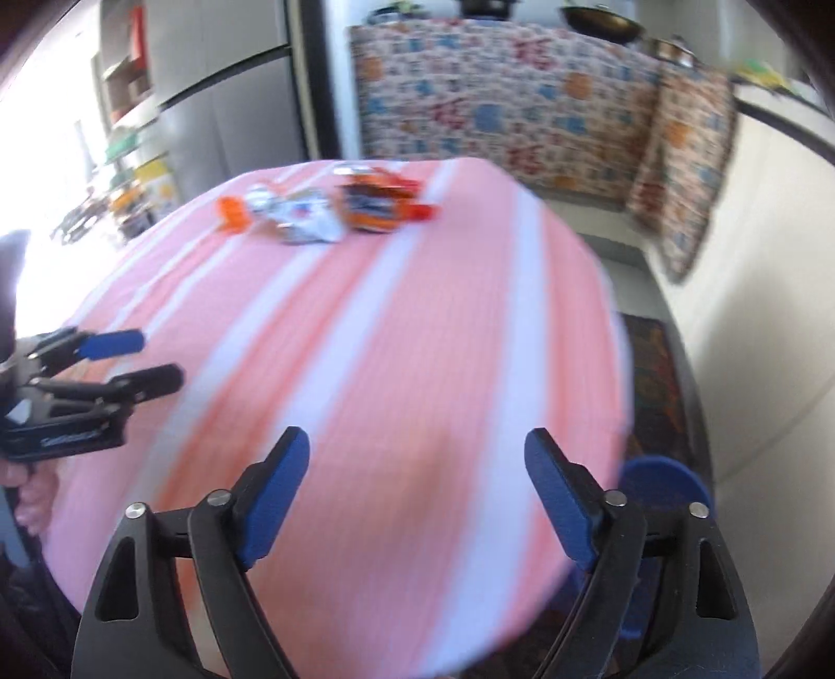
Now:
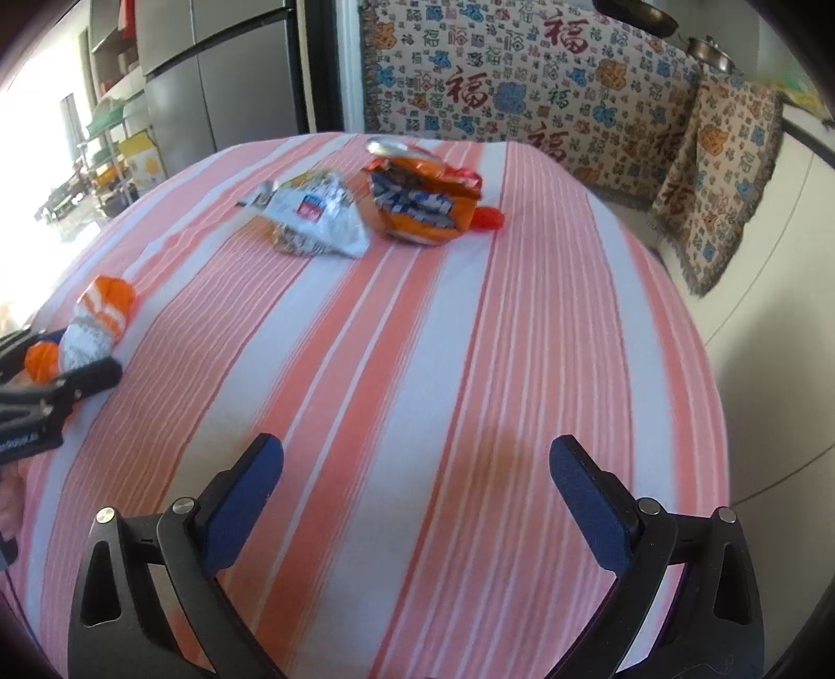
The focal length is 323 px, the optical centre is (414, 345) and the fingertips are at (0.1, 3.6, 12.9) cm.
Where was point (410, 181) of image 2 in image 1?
[371, 191]
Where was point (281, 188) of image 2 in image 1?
[281, 201]
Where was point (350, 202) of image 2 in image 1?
[331, 207]
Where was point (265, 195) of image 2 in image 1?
[270, 205]
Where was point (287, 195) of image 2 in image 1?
[285, 204]
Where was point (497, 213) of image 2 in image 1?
[429, 209]
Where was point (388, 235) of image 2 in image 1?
[355, 228]
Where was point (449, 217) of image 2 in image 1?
[394, 212]
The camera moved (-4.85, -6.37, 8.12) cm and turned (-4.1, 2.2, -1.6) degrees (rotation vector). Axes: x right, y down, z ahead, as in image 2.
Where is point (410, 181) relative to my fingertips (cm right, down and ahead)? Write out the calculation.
In image 1: (371, 191)
Lens distortion: too large to triangulate
Estimated depth ≈ 18.7 cm
Right of the camera ≈ -0.2 cm
Down from the camera ≈ -10.5 cm
From the fingertips = (right, down, depth) - fingertips = (-0.2, -10.5, 18.7) - (0.1, 3.6, 12.9) = (-0.3, -14.1, 5.8) cm
Between the fingers? no
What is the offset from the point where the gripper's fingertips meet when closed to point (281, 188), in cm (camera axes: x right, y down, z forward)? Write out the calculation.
In image 1: (281, 201)
Lens distortion: too large to triangulate
Estimated depth ≈ 18.0 cm
Right of the camera ≈ -8.7 cm
Down from the camera ≈ -10.3 cm
From the fingertips = (right, down, depth) - fingertips = (-8.7, -10.3, 18.0) - (0.1, 3.6, 12.9) = (-8.8, -13.9, 5.1) cm
Between the fingers? no
